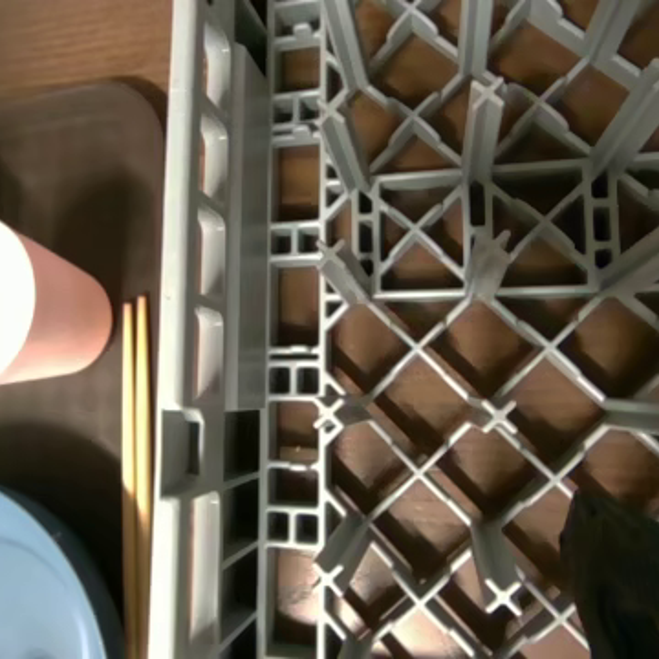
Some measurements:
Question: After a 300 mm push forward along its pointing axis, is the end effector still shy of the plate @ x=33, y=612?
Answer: No.

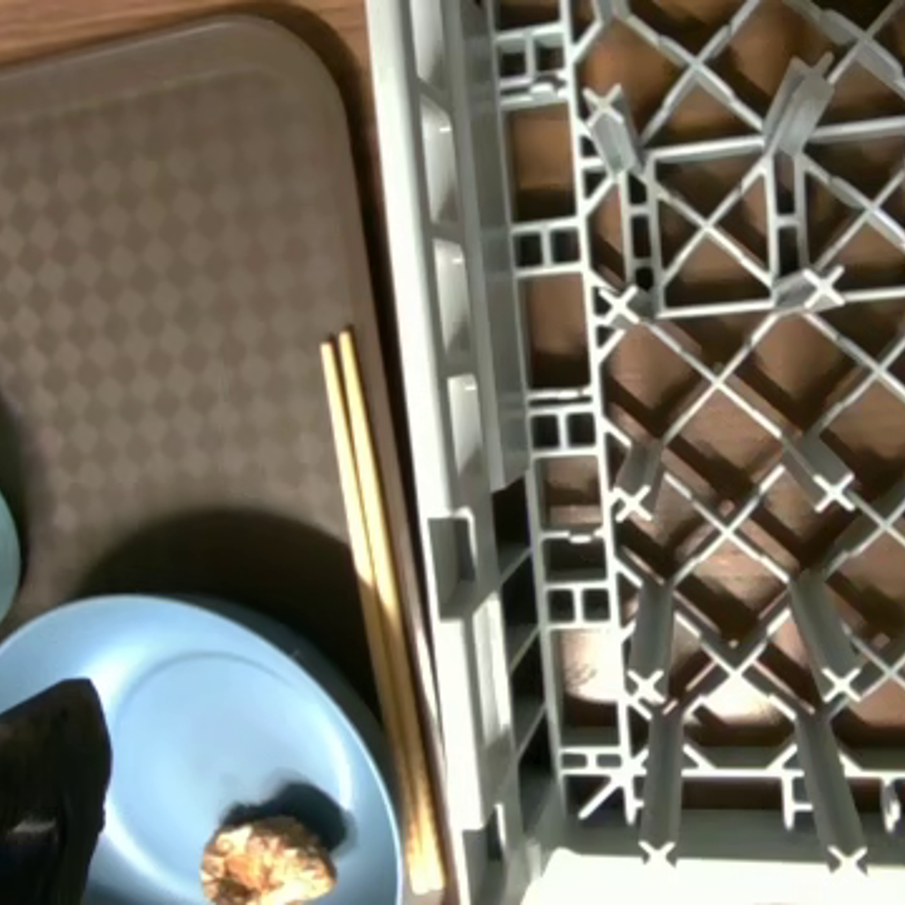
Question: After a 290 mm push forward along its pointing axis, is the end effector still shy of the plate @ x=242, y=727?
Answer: No.

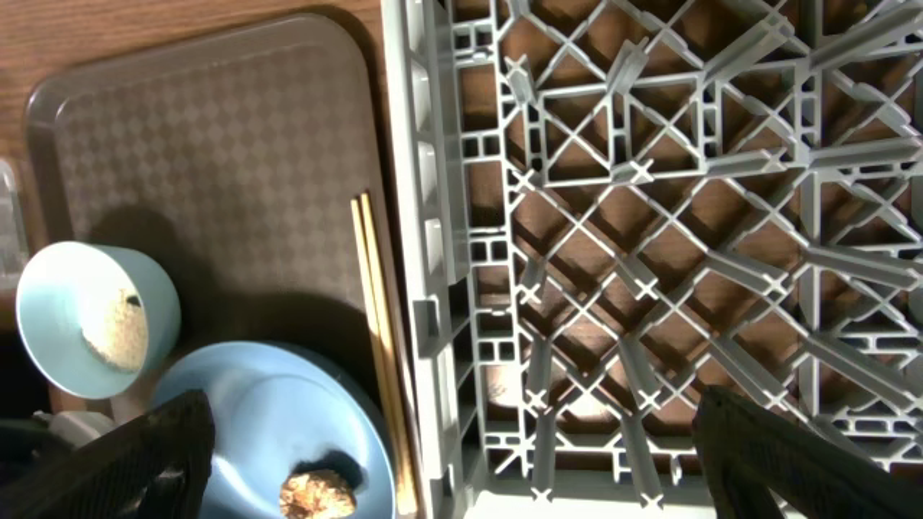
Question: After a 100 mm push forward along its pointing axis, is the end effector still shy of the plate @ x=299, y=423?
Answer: Yes.

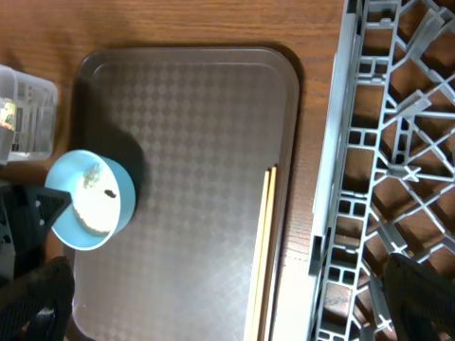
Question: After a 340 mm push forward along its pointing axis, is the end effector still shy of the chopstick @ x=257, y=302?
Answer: No.

